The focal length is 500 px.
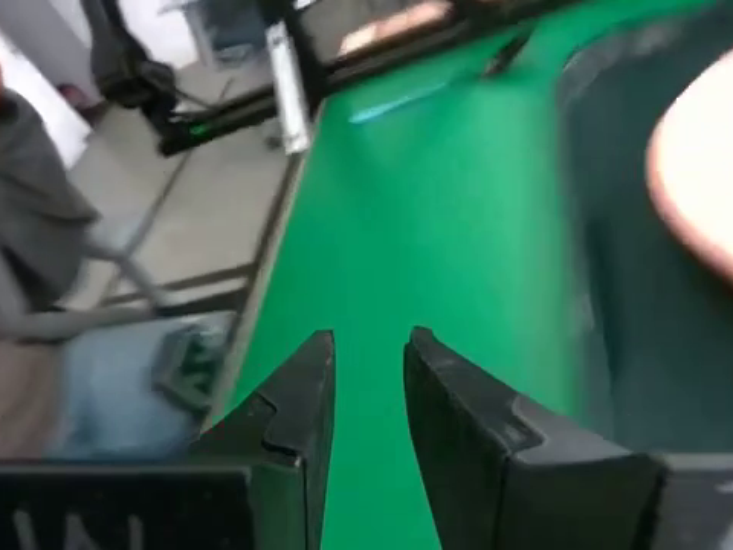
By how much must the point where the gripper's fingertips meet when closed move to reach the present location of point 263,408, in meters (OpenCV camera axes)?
(-0.017, 0.001, -0.040)

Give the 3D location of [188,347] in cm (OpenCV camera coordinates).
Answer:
(-14.0, 5.7, 38.3)

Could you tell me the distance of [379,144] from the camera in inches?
19.33

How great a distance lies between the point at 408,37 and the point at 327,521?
0.542 metres

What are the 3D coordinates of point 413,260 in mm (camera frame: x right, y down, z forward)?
(33, -11, 365)

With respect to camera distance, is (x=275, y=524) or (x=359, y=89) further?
(x=359, y=89)

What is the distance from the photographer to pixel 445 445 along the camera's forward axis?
7.9cm

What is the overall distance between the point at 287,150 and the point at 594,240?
0.364 metres

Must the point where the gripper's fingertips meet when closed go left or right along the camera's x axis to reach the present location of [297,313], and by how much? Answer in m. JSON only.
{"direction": "left", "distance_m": 0.056}

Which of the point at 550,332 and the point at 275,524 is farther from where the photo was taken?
the point at 550,332

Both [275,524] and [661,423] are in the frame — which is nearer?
[275,524]

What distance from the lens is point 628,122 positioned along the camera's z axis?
369mm

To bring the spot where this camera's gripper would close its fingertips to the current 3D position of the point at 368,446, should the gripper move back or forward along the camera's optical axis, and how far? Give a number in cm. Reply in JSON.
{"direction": "forward", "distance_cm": 16.8}

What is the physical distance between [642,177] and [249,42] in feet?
7.523

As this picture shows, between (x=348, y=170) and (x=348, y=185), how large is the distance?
0.024m

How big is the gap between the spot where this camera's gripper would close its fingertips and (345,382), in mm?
211

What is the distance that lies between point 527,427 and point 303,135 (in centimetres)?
53.6

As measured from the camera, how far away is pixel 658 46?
0.408 metres

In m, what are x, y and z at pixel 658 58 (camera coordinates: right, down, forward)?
(0.227, -0.168, 0.401)

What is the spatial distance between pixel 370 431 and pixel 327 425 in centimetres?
21.1

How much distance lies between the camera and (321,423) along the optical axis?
0.249 ft

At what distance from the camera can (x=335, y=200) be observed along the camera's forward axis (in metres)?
0.457

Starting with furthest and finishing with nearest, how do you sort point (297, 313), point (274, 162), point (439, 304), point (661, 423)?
1. point (274, 162)
2. point (297, 313)
3. point (439, 304)
4. point (661, 423)

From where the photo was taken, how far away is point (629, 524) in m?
0.039

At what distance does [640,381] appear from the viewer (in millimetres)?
244

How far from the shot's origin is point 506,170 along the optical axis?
388mm

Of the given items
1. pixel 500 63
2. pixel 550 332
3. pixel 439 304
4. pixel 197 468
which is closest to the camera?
pixel 197 468
